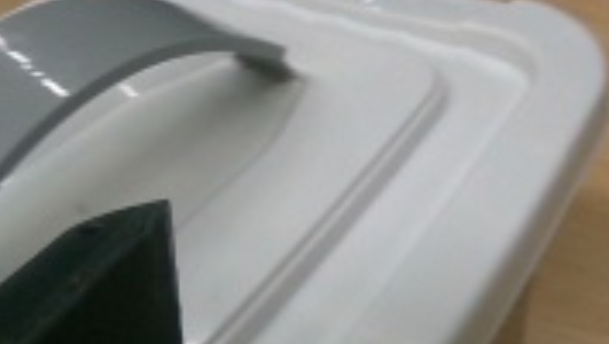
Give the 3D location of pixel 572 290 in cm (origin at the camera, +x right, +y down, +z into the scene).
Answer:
(10.7, 4.7, 28.6)

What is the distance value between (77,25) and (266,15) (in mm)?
83

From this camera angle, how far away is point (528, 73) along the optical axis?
0.603 ft

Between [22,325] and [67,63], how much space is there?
0.09 m

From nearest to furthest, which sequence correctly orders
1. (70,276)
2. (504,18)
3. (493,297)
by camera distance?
1. (70,276)
2. (493,297)
3. (504,18)

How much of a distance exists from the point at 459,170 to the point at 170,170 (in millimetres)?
68

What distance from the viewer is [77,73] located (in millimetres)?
142

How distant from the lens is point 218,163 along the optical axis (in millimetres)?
177

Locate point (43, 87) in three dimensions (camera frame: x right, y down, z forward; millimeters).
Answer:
(-45, -15, 140)

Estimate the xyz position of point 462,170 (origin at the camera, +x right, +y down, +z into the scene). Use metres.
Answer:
(0.035, 0.000, 0.161)

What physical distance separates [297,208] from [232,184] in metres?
0.02

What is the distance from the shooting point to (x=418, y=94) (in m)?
0.18

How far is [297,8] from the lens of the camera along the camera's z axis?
22.7 centimetres

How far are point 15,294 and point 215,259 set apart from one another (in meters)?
0.08

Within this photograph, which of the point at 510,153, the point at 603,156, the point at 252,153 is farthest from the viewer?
the point at 603,156

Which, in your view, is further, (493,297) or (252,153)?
(252,153)

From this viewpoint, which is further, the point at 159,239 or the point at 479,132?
the point at 479,132

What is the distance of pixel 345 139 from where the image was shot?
17.0 cm

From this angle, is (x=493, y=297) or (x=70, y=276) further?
(x=493, y=297)

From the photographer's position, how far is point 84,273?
0.07m

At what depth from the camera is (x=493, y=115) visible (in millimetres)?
175

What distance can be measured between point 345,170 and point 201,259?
3.5 cm

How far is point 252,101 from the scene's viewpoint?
0.634 ft
